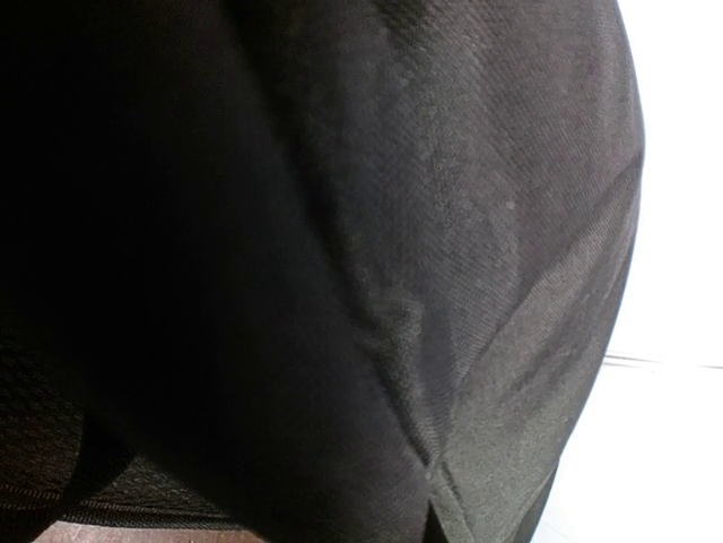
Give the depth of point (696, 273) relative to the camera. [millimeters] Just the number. 539
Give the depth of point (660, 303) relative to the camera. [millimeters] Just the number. 628
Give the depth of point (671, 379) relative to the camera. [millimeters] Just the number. 704
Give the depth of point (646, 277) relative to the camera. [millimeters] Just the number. 602
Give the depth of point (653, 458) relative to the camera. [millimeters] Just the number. 614
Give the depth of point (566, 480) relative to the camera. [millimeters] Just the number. 675
